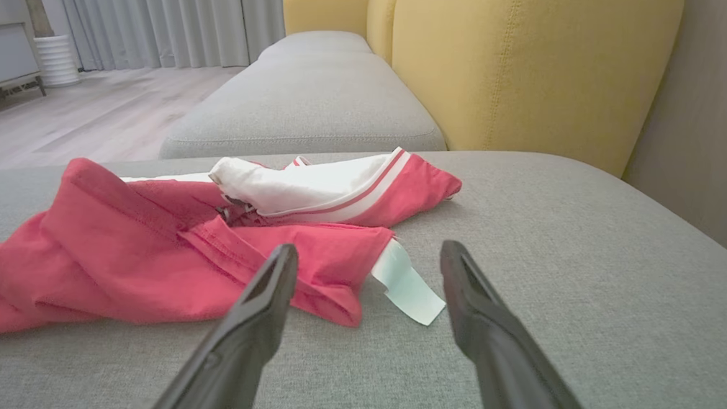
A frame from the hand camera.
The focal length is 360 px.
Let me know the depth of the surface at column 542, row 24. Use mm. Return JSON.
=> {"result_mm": 536}
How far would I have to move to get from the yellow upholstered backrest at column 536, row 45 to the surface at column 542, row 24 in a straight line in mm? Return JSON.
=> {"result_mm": 29}
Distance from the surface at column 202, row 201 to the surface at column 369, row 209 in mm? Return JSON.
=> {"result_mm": 121}
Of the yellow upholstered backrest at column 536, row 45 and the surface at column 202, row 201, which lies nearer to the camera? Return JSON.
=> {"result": "surface at column 202, row 201"}
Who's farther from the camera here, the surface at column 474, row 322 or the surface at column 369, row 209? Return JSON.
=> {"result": "surface at column 369, row 209"}
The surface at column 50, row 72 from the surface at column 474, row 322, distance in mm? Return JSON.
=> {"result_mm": 3825}
